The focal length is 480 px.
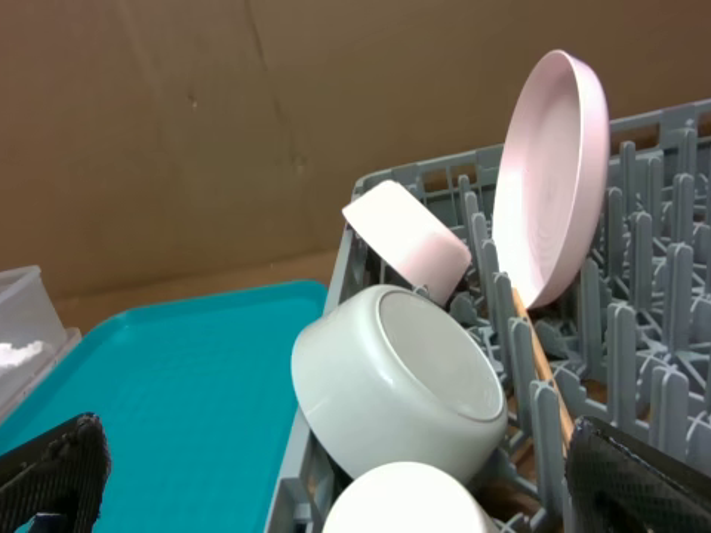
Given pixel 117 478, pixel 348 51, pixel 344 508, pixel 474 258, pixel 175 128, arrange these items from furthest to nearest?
pixel 175 128 → pixel 348 51 → pixel 474 258 → pixel 117 478 → pixel 344 508

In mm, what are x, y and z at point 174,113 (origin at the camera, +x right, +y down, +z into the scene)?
(-224, -189, 581)

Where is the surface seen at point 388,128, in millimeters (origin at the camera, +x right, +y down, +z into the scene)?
(39, -163, 568)

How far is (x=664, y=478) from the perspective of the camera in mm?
70

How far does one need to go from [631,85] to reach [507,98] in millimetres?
129

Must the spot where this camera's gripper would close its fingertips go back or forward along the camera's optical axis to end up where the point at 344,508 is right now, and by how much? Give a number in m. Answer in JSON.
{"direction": "forward", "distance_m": 0.069}

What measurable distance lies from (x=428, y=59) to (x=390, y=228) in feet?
0.877

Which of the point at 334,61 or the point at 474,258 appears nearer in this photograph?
the point at 474,258

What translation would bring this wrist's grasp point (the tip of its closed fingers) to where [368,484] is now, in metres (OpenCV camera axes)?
(0.009, 0.042, 0.073)

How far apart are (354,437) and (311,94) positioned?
448mm

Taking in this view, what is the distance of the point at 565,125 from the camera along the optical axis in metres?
0.356

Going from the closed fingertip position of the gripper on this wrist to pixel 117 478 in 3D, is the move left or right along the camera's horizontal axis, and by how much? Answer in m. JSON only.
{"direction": "left", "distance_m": 0.177}

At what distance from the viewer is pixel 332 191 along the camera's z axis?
2.007ft

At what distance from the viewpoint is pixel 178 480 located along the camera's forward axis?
34.0cm

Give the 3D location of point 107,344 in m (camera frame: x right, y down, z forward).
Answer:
(-0.296, 0.093, 0.559)

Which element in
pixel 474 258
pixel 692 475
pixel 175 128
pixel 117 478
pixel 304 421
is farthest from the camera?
pixel 175 128

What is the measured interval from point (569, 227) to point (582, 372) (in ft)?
0.373

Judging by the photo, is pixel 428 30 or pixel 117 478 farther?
pixel 428 30

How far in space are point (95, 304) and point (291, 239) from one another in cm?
30.9

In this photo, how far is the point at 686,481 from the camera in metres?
0.069

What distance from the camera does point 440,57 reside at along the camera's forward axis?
527 mm

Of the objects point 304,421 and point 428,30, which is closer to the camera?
point 304,421

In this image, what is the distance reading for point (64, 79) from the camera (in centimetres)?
57.4

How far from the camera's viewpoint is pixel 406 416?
203mm

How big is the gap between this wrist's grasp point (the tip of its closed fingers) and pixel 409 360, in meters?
0.127

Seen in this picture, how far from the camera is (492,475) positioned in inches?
10.81

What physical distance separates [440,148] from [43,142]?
518mm
